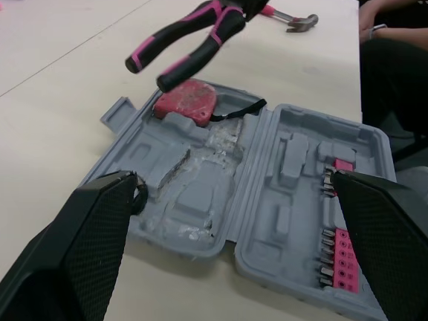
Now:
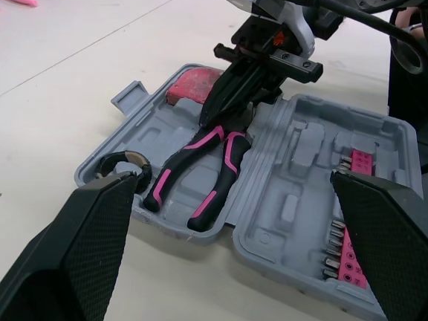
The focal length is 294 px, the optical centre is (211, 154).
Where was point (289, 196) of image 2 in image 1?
[282, 208]
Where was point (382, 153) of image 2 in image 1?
[360, 160]
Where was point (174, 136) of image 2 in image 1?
[167, 152]
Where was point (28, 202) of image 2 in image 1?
[22, 230]
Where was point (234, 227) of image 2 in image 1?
[235, 243]
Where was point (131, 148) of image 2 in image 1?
[124, 167]
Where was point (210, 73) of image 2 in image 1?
[195, 86]
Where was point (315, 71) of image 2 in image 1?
moved
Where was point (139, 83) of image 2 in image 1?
[126, 99]
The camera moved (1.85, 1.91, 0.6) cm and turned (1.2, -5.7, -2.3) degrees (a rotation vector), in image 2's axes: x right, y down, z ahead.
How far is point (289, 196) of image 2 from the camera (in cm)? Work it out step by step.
In image 1: (282, 208)
Lens distortion: small
Corrected for the turn = (282, 208) rotated by (-1.2, 5.7, 2.3) degrees = (312, 220)
Disparity in y = 220 - 196 = 24 px
Pixels from centre = 220 - 154 = 66 px
Depth = (focal length * move down - pixels from centre * move ahead) / disparity = (294 * 1.91 - 66 * 0.6) / 24 = (561.54 - 39.6) / 24 = 521.94 / 24 = 21.7 cm
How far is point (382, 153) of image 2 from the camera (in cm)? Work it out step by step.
In image 1: (360, 160)
Lens distortion: small
Corrected for the turn = (360, 160) rotated by (-1.2, 5.7, 2.3) degrees = (398, 174)
Disparity in y = 174 - 153 = 21 px
Pixels from centre = 174 - 154 = 20 px
Depth = (focal length * move down - pixels from centre * move ahead) / disparity = (294 * 1.91 - 20 * 0.6) / 21 = (561.54 - 12) / 21 = 549.54 / 21 = 26.2 cm
